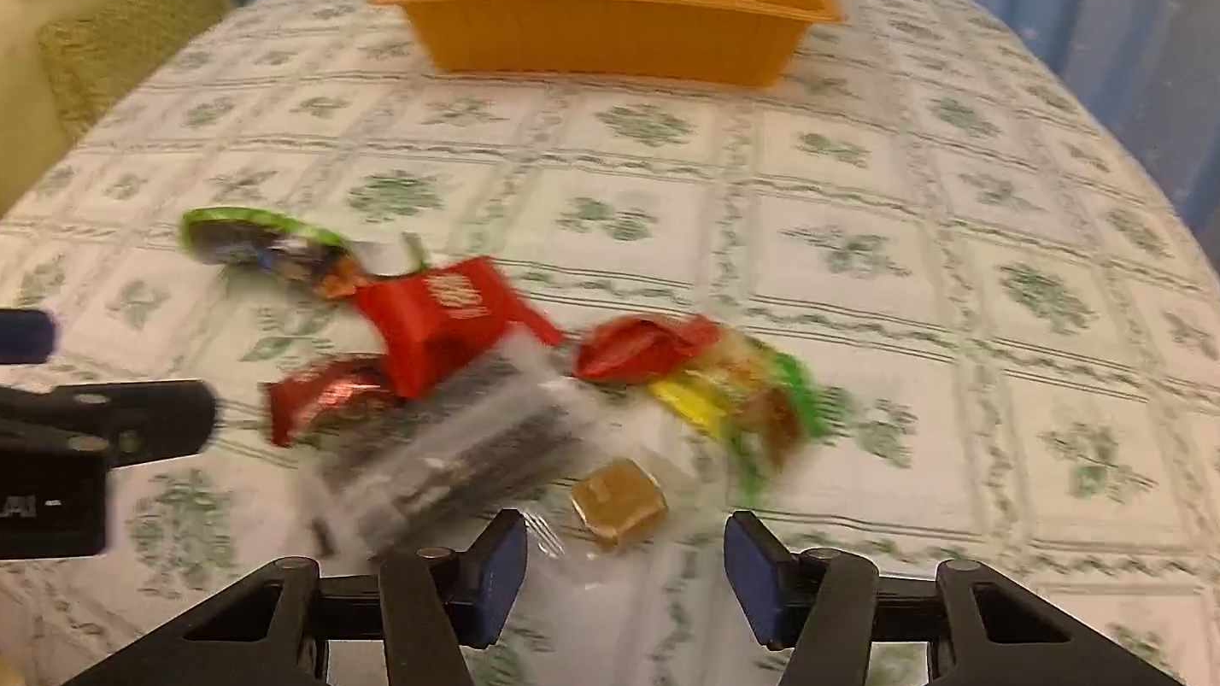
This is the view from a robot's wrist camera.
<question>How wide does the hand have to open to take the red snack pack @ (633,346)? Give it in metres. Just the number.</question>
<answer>0.020</answer>
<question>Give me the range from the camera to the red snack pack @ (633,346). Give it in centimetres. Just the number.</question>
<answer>19.0</answer>
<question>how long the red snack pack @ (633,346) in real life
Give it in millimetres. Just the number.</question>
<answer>38</answer>
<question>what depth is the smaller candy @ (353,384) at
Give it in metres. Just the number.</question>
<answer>0.181</answer>
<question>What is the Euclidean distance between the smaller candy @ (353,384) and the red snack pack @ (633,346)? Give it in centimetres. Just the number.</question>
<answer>8.6</answer>
